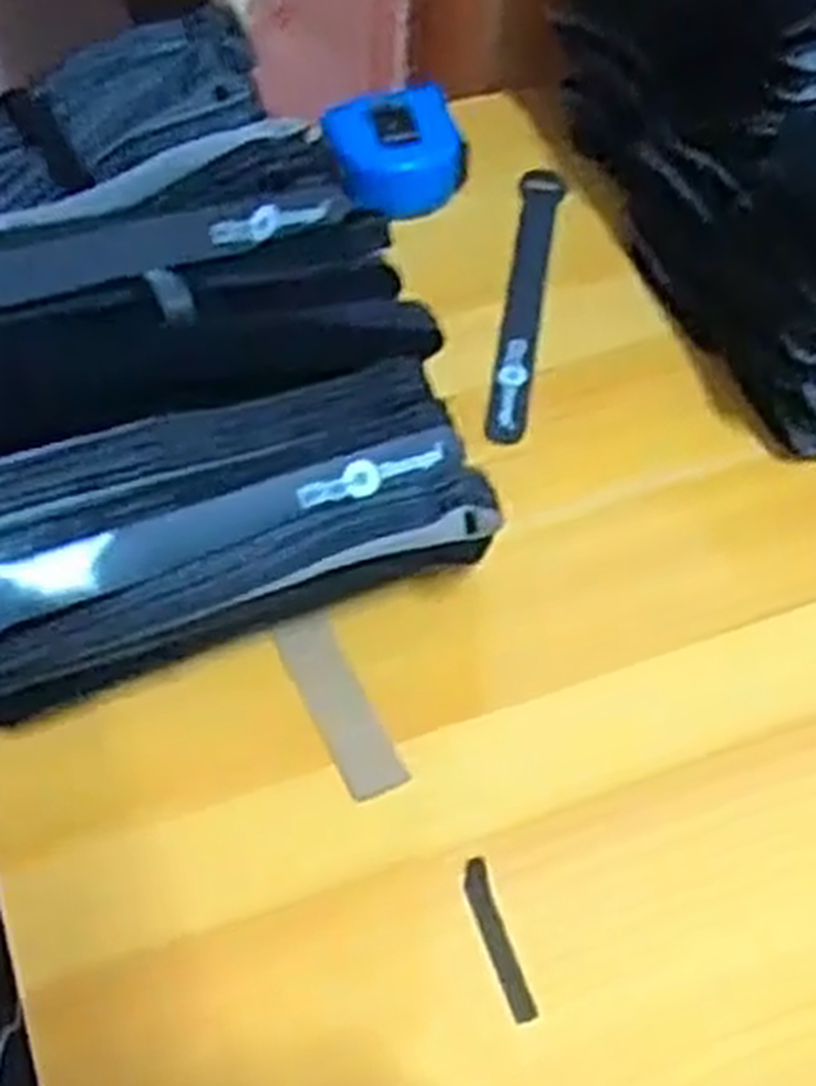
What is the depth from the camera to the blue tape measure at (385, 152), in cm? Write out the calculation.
Edges: (374, 93), (426, 216)
True span parallel to the image plane ≈ 7.0 cm
Span in pixels = √((426 - 374)² + (216 - 93)²) = 134 px
Focal length ≈ 1260 px
Depth = focal length · true span / span in pixels = 1260 · 7.0 / 134 = 65.8 cm
